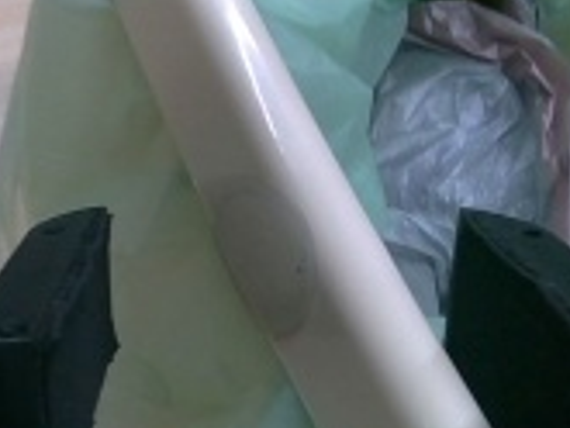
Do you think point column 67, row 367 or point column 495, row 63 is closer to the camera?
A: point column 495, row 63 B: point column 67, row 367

B

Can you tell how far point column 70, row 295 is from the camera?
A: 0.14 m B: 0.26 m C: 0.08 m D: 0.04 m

C

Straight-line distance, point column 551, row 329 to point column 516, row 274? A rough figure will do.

0.01 m

